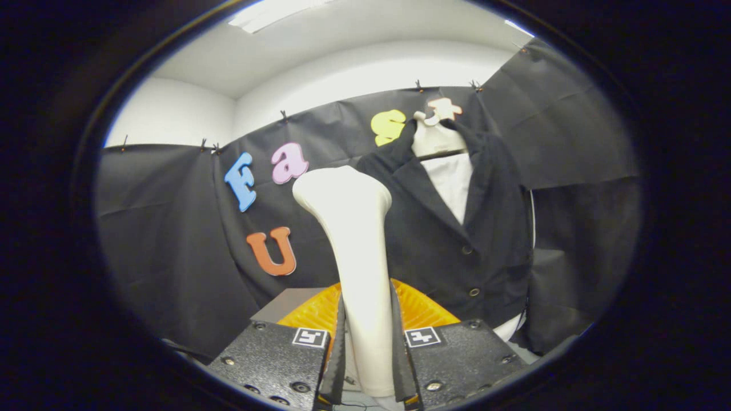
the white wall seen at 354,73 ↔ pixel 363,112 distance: 41.8 centimeters.
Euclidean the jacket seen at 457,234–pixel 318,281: 77.5 centimeters.
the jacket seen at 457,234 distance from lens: 33.4 centimeters.
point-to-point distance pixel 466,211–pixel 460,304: 23.8 centimeters.
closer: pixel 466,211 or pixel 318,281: Pixel 466,211.
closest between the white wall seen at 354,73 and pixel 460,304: Pixel 460,304.
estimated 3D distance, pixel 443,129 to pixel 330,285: 90.5 centimeters.
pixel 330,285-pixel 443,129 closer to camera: Pixel 443,129.
